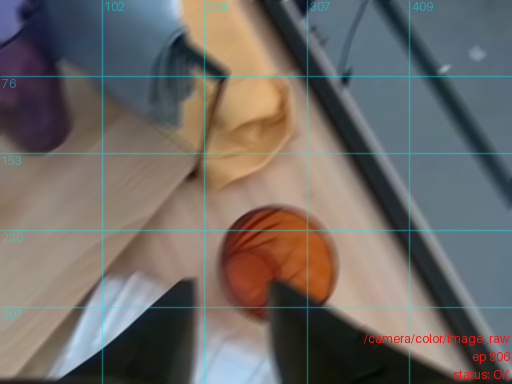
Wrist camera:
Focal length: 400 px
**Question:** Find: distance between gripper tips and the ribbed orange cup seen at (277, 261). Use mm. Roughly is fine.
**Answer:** 302 mm.

